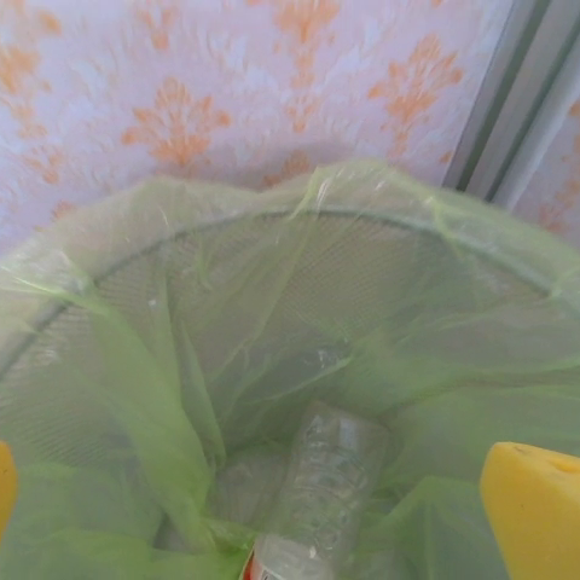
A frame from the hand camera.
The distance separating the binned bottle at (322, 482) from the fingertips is 23.8 centimeters.
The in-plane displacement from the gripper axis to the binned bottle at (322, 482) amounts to 4.8 centimeters right and 17.7 centimeters down.
